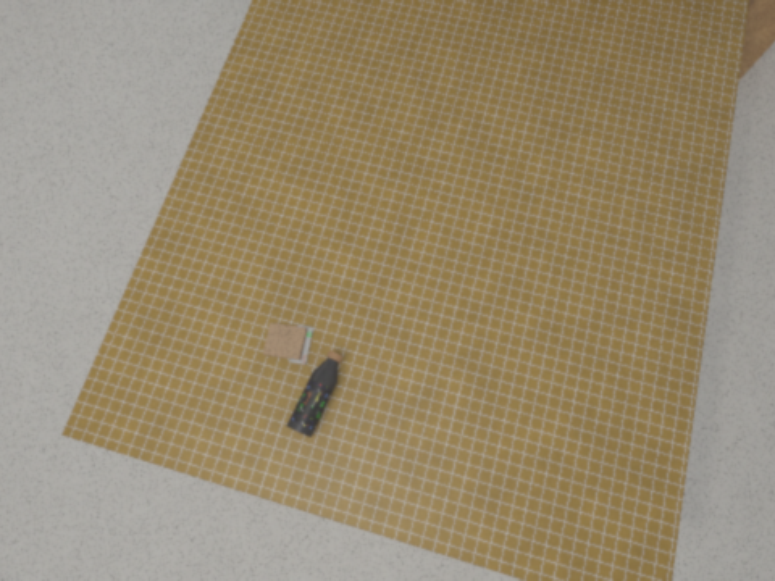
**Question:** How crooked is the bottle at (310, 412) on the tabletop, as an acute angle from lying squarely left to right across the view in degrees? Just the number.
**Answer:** 66

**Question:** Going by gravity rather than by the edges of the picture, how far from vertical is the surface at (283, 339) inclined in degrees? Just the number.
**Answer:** 79

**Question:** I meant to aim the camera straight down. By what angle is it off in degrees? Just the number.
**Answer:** 16

